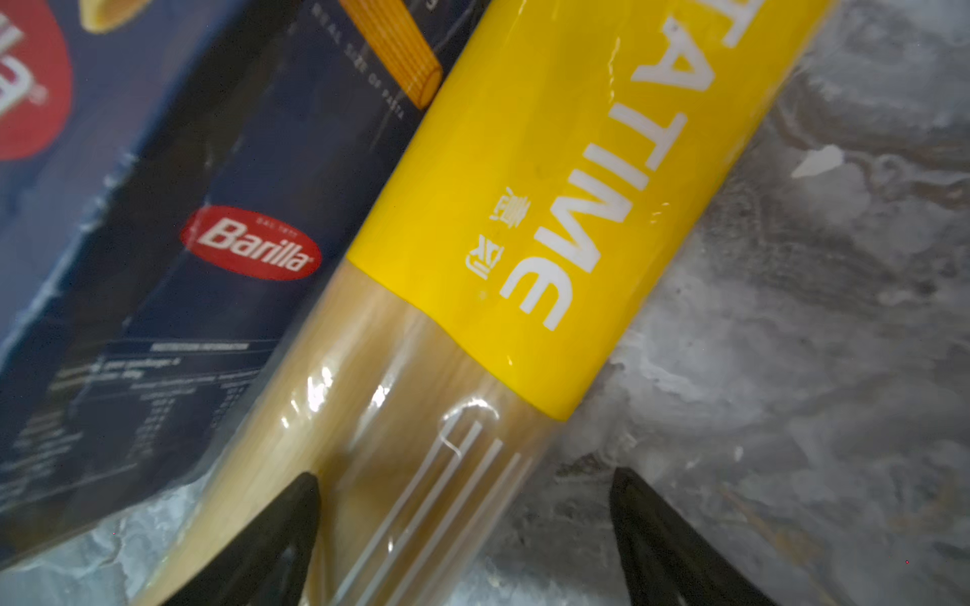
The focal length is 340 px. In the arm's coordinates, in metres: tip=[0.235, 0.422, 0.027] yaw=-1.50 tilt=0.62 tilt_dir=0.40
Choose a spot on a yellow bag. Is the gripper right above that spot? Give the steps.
Yellow bag: at (524, 210)
Where the gripper would land: (457, 490)
Gap right in the picture ~ 0.021 m
Gap up in the picture ~ 0.066 m
Picture right, in the arm's axes = (cos(yaw), sin(yaw)) = (cos(-1.50), sin(-1.50)) = (0.071, -0.997)
Picture up, in the arm's axes = (-sin(yaw), cos(yaw)) = (0.997, 0.071)
Move = gap right * picture right + gap up * picture up = 0.021 * (0.071, -0.997) + 0.066 * (0.997, 0.071) = (0.067, -0.016) m
Target = tip + move = (0.235, 0.422) + (0.067, -0.016) = (0.302, 0.406) m
Length of the move = sqrt(0.067**2 + (-0.016)**2) = 0.069 m
Lined up (within 0.02 m)? 0.069 >= 0.02, so no
